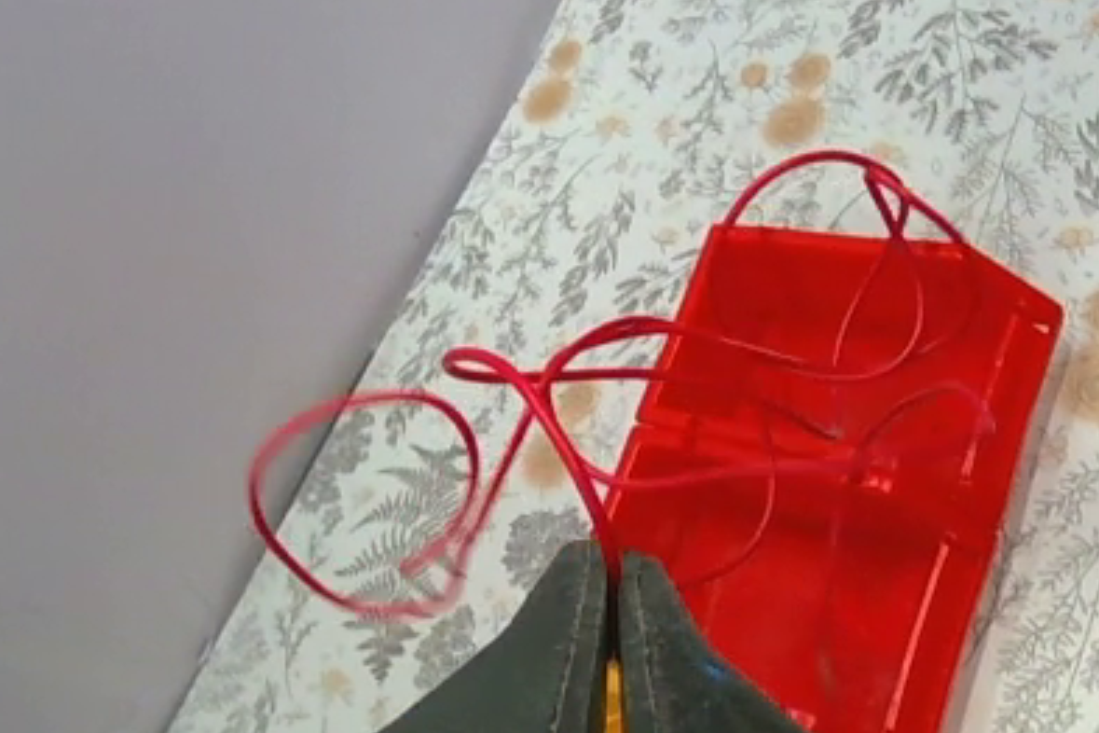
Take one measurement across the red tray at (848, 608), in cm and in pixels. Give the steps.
Actual size ~ 18.2 cm
Edges: (639, 415), (999, 530)
Size in pixels = sqrt((999 - 639)**2 + (530 - 415)**2) = 378 px
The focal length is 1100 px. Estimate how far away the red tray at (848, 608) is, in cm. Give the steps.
Depth = focal length * actual size / size in pixels = 1100 * 18.2 / 378 = 53.0 cm
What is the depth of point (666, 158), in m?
0.734
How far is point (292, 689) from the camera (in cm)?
69.0
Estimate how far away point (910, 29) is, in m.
0.688
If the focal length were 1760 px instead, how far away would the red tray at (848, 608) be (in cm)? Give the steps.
Depth = focal length * actual size / size in pixels = 1760 * 18.2 / 378 = 84.7 cm
